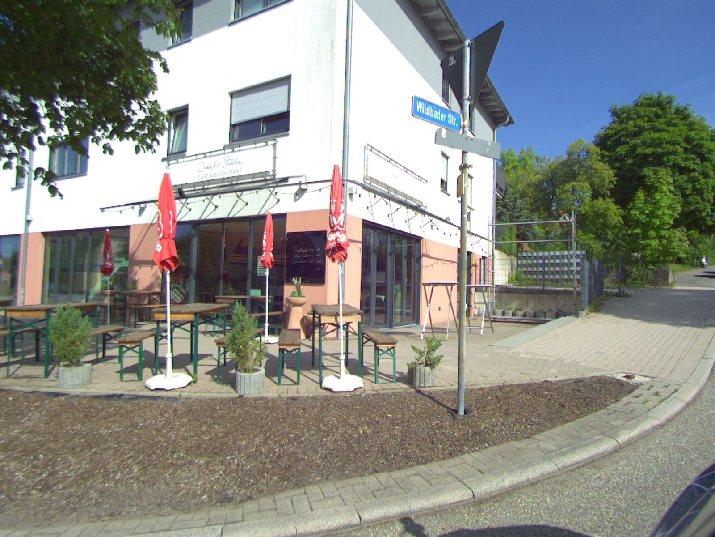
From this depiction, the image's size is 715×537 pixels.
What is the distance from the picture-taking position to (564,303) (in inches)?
625

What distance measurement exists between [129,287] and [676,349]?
1160 cm

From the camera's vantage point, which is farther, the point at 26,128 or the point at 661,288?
the point at 661,288

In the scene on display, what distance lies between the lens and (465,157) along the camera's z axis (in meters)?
4.19

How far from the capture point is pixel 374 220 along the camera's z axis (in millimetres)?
10291

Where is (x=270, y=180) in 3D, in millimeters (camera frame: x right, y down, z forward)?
(-1879, -1823, 9493)

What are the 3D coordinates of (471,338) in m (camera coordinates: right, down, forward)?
(2.21, 1.31, 8.69)

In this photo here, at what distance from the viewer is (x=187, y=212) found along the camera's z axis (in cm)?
1083

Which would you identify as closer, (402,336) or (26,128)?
(26,128)

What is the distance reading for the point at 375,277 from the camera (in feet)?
34.8

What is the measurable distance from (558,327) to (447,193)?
267 inches

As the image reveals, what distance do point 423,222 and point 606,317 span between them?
16.9 ft

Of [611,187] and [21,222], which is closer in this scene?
[21,222]

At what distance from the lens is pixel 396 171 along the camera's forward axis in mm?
11104

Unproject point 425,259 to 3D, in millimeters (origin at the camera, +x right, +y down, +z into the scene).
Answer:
(1974, -242, 13024)

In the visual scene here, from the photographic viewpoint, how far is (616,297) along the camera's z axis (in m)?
14.5

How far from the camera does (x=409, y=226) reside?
39.2ft

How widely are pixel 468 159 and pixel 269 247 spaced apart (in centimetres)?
461

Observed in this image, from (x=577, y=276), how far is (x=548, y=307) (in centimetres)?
262

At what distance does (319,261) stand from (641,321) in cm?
718

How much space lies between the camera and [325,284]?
867cm

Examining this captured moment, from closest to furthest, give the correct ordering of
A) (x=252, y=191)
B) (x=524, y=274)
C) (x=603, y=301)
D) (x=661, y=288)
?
(x=252, y=191), (x=603, y=301), (x=661, y=288), (x=524, y=274)

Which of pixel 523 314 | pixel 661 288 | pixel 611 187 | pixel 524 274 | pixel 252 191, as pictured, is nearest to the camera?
pixel 252 191
